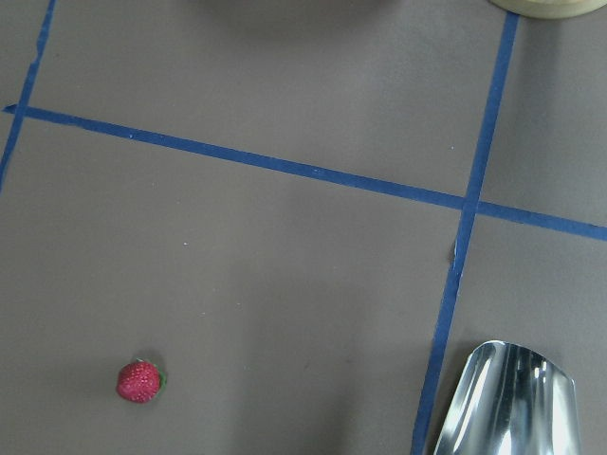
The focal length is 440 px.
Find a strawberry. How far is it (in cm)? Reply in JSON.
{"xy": [142, 379], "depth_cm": 33.2}
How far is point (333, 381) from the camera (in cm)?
33.6
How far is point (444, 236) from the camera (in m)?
0.335
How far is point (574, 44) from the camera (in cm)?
33.6
